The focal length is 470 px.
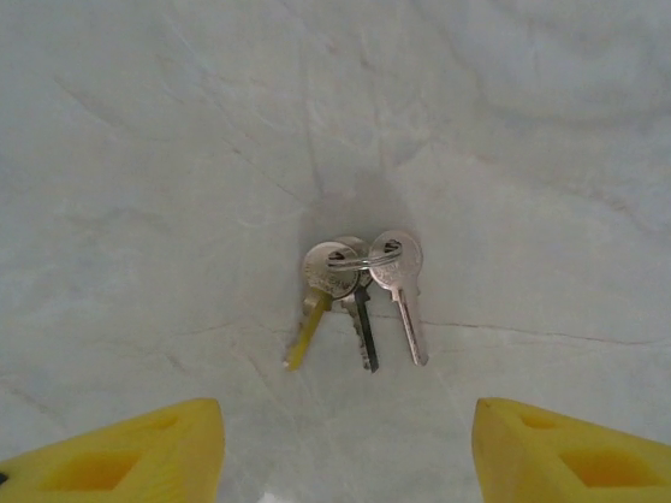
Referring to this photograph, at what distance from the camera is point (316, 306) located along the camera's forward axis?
13.5cm

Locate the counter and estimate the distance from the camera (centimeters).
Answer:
(544, 135), 13.0 centimeters

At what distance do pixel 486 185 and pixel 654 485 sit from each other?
86 mm

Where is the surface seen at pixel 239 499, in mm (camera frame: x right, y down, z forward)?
(-28, 74, 141)

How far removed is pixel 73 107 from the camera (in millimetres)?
130

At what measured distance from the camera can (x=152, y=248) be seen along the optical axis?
134 mm

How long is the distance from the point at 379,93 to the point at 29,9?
98mm

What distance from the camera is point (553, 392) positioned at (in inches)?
5.39

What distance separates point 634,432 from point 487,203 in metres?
0.082

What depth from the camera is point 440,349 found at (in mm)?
136

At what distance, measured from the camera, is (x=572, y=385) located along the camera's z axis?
0.448 ft

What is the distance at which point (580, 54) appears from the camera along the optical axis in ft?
0.418

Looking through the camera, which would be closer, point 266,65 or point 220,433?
point 220,433

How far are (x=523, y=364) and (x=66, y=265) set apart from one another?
0.134m

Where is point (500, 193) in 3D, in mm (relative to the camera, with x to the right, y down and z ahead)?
(46, -16, 131)

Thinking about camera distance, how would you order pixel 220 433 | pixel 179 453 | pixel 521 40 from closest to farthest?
1. pixel 179 453
2. pixel 220 433
3. pixel 521 40

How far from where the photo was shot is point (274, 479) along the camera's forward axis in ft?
0.460

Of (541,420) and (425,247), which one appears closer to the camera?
(541,420)
